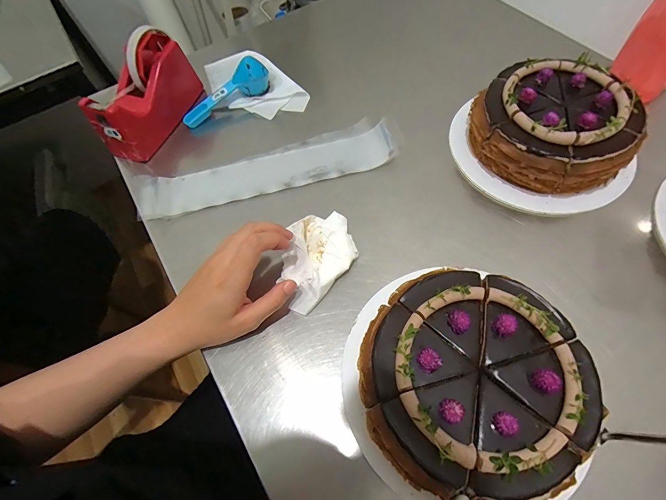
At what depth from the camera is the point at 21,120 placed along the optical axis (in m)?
0.605

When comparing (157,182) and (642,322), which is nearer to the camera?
(642,322)

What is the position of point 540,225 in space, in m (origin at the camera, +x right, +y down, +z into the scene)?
(0.229, -0.027, 0.363)

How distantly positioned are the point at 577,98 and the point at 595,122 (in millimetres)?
54

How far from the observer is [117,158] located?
1.529ft

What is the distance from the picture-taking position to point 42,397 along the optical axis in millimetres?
304

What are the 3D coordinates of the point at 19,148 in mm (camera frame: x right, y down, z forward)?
(-948, -306, 1045)

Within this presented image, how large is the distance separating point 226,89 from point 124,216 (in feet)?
3.413

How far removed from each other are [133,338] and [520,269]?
38.6cm

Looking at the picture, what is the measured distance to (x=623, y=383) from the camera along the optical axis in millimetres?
282

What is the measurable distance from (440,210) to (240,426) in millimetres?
301

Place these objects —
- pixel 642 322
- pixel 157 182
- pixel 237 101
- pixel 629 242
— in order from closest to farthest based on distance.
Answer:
pixel 642 322, pixel 629 242, pixel 157 182, pixel 237 101

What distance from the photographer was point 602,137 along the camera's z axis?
0.333 meters

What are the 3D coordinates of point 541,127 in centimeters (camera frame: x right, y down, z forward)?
(21.5, -12.5, 34.1)

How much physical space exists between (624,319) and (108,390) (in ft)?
1.594

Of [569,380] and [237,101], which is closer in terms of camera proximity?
[569,380]

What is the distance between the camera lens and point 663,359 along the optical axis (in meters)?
0.288

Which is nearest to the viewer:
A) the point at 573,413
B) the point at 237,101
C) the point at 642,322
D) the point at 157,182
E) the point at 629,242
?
the point at 573,413

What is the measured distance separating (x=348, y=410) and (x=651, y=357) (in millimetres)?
274

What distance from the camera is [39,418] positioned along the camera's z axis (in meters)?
0.300

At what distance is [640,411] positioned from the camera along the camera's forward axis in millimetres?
267

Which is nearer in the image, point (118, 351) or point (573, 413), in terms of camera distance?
point (573, 413)

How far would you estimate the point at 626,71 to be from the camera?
42.4cm
